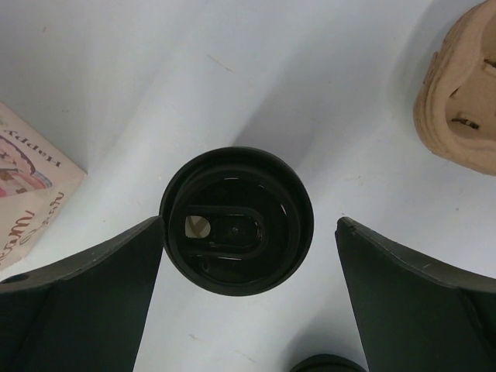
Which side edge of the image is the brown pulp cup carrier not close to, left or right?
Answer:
Left
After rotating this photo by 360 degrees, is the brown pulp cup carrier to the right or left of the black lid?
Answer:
Right
